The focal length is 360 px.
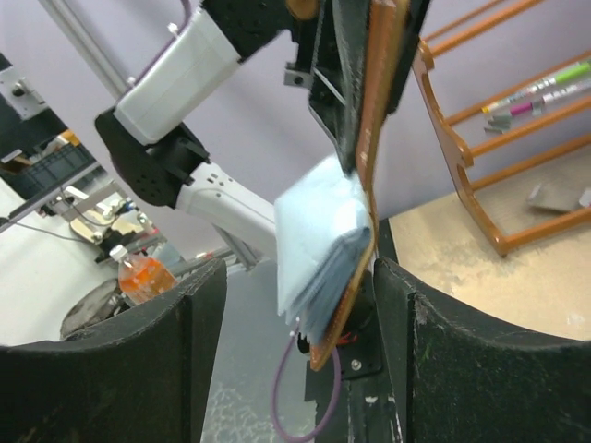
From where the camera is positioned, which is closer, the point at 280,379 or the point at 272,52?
the point at 280,379

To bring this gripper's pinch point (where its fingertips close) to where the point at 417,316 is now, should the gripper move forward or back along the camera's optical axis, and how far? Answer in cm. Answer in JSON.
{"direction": "back", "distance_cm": 5.6}

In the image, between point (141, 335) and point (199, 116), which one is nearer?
point (141, 335)

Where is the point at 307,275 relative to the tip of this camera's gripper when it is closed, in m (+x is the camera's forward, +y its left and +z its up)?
(0.007, -0.003, -0.005)

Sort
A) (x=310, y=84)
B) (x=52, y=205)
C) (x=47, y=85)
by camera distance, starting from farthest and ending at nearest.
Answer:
(x=52, y=205) → (x=47, y=85) → (x=310, y=84)

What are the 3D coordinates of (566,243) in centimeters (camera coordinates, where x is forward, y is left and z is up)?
(48.7, -36.0, -2.3)

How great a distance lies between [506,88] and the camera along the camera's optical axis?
602 millimetres

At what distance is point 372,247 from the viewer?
14.8 cm

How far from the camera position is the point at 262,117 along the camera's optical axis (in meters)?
0.684

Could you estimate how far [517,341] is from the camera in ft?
0.206

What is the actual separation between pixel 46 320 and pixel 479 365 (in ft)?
9.746

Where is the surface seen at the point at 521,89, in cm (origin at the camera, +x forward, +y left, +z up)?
(53.6, -32.9, 20.4)

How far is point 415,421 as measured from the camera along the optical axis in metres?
0.096

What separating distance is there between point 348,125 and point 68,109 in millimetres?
946

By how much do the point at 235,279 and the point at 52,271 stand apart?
2.357 m

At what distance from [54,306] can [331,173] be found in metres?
2.905

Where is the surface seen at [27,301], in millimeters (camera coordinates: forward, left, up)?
(2352, 1803, -493)

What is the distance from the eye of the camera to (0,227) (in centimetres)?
98.3

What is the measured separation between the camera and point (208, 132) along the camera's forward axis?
0.716m

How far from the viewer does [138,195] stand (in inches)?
18.03

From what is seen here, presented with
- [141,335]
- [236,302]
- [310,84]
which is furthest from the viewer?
[236,302]

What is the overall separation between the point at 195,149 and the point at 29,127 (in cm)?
83.2

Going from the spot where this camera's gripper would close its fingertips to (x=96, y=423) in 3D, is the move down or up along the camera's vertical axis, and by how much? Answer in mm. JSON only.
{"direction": "down", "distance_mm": 18}

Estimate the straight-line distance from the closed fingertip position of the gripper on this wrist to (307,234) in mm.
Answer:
26

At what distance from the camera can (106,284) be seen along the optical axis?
1678 mm

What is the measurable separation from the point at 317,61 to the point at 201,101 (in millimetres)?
192
